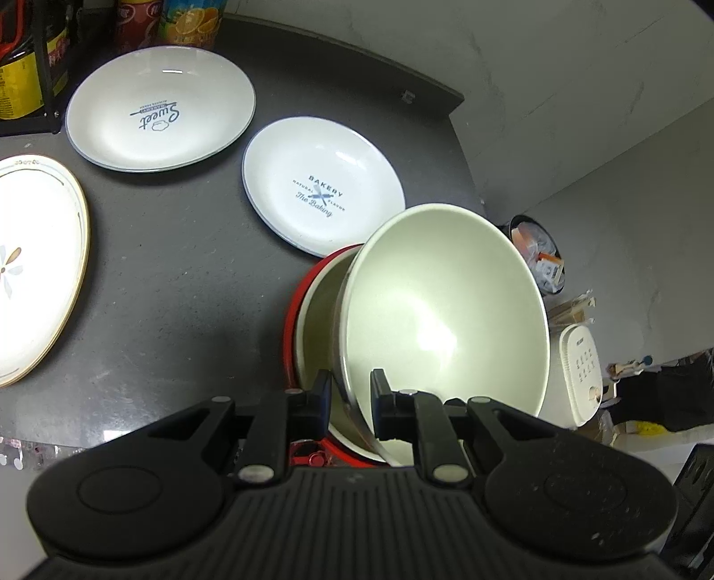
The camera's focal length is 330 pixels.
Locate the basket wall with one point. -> I can't spot any basket wall.
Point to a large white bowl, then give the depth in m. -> (x=446, y=312), 0.21 m
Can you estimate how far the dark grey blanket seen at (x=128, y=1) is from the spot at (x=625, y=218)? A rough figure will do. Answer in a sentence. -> I can't see the dark grey blanket here.
